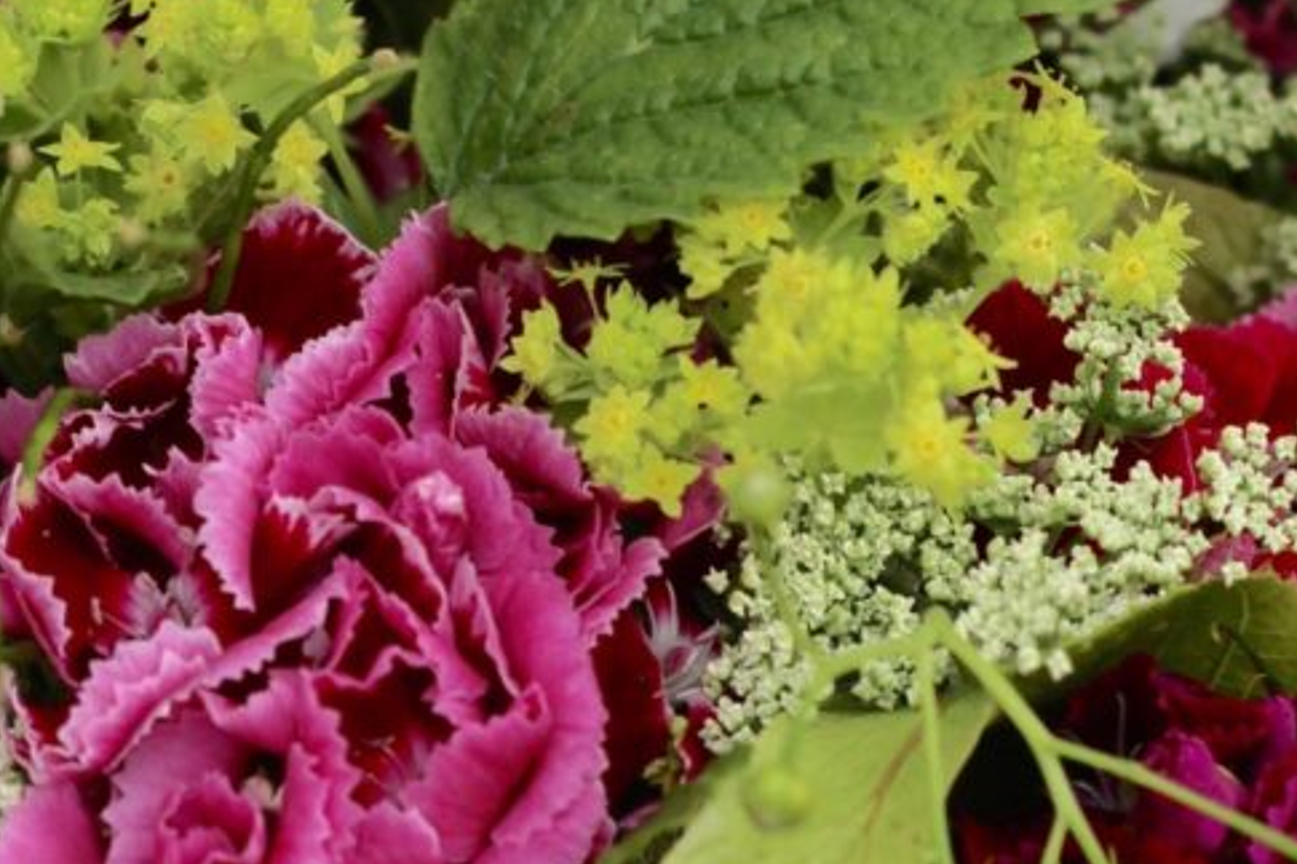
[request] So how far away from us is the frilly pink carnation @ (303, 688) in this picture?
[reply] 47.9 cm
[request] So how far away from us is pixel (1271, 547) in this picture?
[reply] 49.4 cm
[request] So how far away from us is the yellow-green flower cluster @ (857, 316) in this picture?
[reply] 47.4 cm
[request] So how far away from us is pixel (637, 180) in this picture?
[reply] 49.4 cm
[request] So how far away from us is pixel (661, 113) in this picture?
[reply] 49.8 cm
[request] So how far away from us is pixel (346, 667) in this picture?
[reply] 48.7 cm
